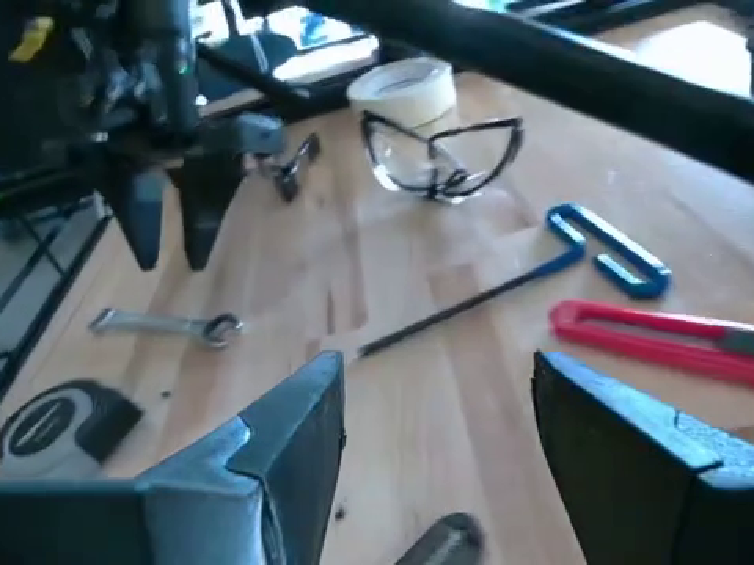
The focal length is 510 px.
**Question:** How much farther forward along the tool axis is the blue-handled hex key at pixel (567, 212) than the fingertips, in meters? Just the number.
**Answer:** 0.254

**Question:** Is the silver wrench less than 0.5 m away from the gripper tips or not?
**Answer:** yes

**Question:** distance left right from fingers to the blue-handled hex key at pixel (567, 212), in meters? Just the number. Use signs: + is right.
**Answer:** +0.110

